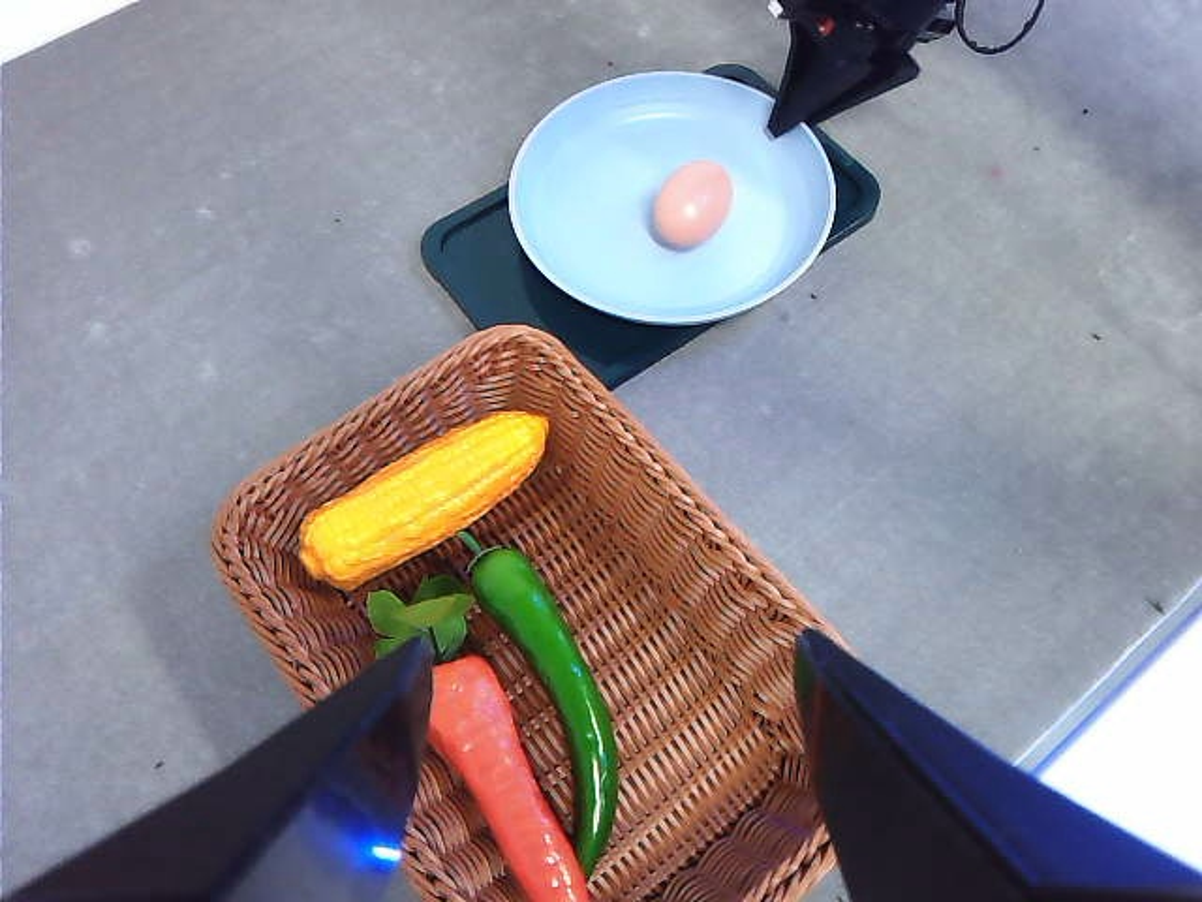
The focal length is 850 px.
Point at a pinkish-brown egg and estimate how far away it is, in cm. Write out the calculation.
Pixel: (690, 203)
Endpoints: (659, 238), (726, 171)
Apparent span = sqrt((726 - 659)^2 + (238 - 171)^2) = 95 px
Actual span ≈ 6.0 cm
Distance = focal length * actual span / apparent span = 850 * 6.0 / 95 = 53.7 cm
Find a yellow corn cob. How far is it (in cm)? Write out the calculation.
Pixel: (423, 498)
Endpoints: (304, 567), (549, 427)
Apparent span = sqrt((549 - 304)^2 + (567 - 427)^2) = 282 px
Actual span ≈ 13.9 cm
Distance = focal length * actual span / apparent span = 850 * 13.9 / 282 = 41.9 cm
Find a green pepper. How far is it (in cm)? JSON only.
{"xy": [556, 686], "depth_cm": 39.2}
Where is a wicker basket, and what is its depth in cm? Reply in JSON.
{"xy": [716, 564], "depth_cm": 40.4}
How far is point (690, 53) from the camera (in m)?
0.64
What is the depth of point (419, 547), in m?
0.42
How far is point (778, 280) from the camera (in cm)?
52.0
